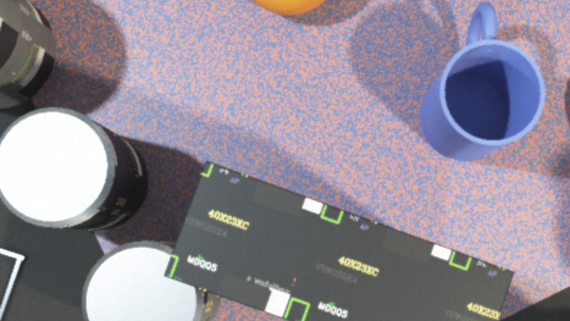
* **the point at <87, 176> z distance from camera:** 49.9 cm
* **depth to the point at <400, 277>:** 38.1 cm
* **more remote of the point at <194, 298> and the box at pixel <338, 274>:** The point at <194, 298>
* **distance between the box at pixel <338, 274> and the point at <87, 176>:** 19.2 cm
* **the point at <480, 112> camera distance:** 60.2 cm
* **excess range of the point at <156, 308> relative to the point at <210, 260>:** 10.4 cm
